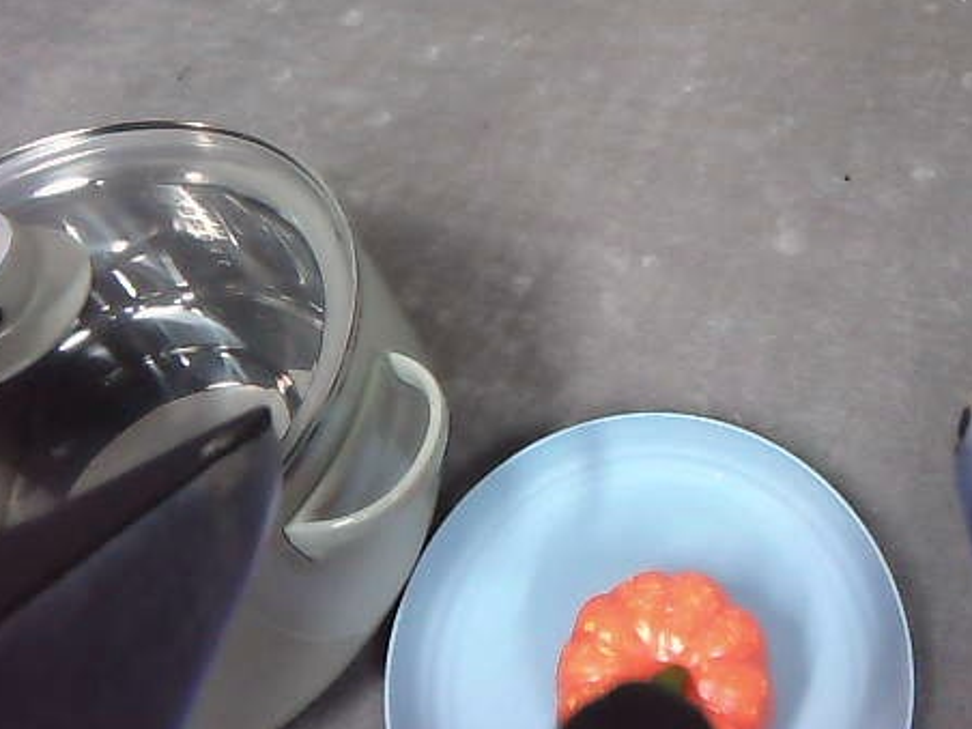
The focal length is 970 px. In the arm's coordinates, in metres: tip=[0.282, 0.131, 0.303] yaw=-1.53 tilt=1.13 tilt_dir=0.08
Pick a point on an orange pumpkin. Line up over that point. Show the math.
Orange pumpkin: pixel (654, 624)
Spot straight below the gripper: (661, 727)
Offset right in the picture: about -0.005 m
Offset up in the picture: about 0.067 m
Picture right, in the arm's axes = (cos(yaw), sin(yaw)) = (cos(-1.53), sin(-1.53)) = (0.041, -0.999)
Picture up, in the arm's axes = (-sin(yaw), cos(yaw)) = (0.999, 0.041)
Move = offset right * picture right + offset up * picture up = -0.005 * (0.041, -0.999) + 0.067 * (0.999, 0.041) = (0.067, 0.008) m
New position = tip + move = (0.282, 0.131) + (0.067, 0.008) = (0.349, 0.139) m
Length of the move = sqrt(0.067^2 + 0.008^2) = 0.067 m
Already lined up (within 0.02 m)? 0.067 >= 0.02, so no
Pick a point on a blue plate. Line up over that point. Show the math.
Blue plate: pixel (611, 497)
Spot straight below the gripper: (661, 727)
Offset right in the picture: about -0.025 m
Offset up in the picture: about 0.144 m
Picture right, in the arm's axes = (cos(yaw), sin(yaw)) = (cos(-1.53), sin(-1.53)) = (0.041, -0.999)
Picture up, in the arm's axes = (-sin(yaw), cos(yaw)) = (0.999, 0.041)
Move = offset right * picture right + offset up * picture up = -0.025 * (0.041, -0.999) + 0.144 * (0.999, 0.041) = (0.143, 0.031) m
New position = tip + move = (0.282, 0.131) + (0.143, 0.031) = (0.425, 0.162) m
Length of the move = sqrt(0.143^2 + 0.031^2) = 0.146 m
Already lined up (within 0.02 m)? 0.146 >= 0.02, so no
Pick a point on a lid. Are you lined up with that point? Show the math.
Lid: pixel (134, 282)
Spot straight below the gripper: (661, 727)
Offset right in the picture: about -0.235 m
Offset up in the picture: about 0.219 m
Picture right, in the arm's axes = (cos(yaw), sin(yaw)) = (cos(-1.53), sin(-1.53)) = (0.041, -0.999)
Picture up, in the arm's axes = (-sin(yaw), cos(yaw)) = (0.999, 0.041)
Move = offset right * picture right + offset up * picture up = -0.235 * (0.041, -0.999) + 0.219 * (0.999, 0.041) = (0.209, 0.244) m
New position = tip + move = (0.282, 0.131) + (0.209, 0.244) = (0.491, 0.375) m
Length of the move = sqrt(0.209^2 + 0.244^2) = 0.321 m
Lined up (within 0.02 m)? 0.321 >= 0.02, so no
